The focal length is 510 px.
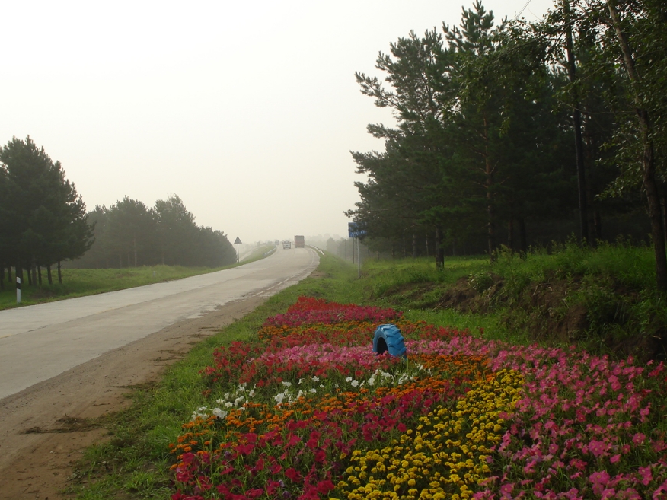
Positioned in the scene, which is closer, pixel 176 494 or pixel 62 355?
pixel 176 494

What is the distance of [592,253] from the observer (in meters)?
9.67

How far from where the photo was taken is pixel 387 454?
4.17 meters

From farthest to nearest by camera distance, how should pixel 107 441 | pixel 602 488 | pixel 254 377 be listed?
pixel 254 377 > pixel 107 441 > pixel 602 488

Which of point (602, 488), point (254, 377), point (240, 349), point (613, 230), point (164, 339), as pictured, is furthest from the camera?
point (613, 230)

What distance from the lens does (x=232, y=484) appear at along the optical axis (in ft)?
12.5

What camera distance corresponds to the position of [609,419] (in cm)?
426

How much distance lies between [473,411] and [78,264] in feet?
261

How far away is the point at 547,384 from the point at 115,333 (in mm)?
9858

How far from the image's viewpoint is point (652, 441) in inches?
148

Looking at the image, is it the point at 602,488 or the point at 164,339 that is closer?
the point at 602,488

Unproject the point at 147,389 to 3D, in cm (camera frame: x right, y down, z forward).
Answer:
(-261, 195, 699)

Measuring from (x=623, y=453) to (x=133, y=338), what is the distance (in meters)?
9.95

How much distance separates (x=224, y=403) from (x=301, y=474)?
207 cm

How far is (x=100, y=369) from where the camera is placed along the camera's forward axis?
8.08 metres

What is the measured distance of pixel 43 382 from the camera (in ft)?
23.8

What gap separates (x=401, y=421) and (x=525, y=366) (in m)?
2.10

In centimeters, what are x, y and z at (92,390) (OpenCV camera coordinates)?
(-333, 193, 685)

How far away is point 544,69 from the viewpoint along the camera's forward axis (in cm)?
830

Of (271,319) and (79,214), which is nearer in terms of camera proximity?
(271,319)

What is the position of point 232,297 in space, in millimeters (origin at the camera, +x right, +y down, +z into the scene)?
(-4233, 2010, 21044)

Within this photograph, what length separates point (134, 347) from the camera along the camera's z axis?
10.1 m

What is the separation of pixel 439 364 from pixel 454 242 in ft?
52.7
